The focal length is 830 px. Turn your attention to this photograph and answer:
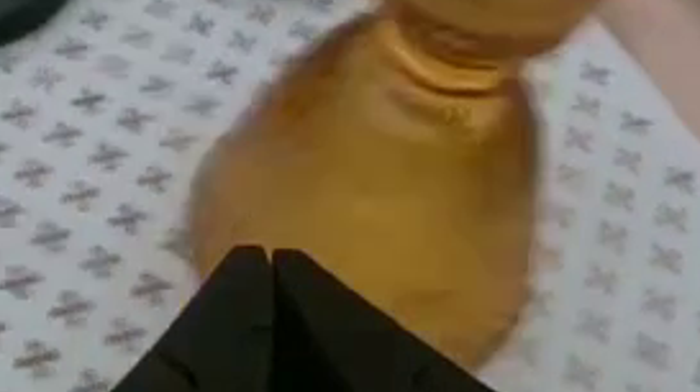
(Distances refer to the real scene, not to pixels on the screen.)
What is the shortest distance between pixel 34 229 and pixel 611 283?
116 millimetres

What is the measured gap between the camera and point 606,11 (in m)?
0.454

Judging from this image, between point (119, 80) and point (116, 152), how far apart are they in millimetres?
20

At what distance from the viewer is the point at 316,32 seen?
203mm

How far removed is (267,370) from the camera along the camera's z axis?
73mm

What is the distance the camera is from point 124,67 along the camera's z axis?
18.4 cm

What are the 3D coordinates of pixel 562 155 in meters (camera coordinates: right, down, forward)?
(0.046, -0.010, 0.198)

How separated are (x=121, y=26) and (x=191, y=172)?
44 millimetres

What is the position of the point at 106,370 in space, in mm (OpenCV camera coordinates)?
(-43, 31, 145)

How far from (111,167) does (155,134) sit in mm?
13

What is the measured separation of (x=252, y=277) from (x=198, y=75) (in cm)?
10.4

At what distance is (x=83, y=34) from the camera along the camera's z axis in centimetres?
18.6

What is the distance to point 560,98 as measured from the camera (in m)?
0.208

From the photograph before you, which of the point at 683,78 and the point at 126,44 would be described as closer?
the point at 126,44

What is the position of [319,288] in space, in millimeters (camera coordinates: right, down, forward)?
(-4, 10, 91)

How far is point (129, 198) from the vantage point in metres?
0.165

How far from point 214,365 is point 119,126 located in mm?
113

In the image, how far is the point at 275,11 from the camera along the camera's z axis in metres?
0.204

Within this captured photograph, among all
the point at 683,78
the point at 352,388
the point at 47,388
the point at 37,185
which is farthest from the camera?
the point at 683,78

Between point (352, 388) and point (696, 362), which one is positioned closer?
point (352, 388)

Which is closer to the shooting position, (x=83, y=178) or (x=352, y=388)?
(x=352, y=388)

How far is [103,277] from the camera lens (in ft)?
0.507

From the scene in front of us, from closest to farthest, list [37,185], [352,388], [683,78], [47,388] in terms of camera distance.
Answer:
[352,388]
[47,388]
[37,185]
[683,78]
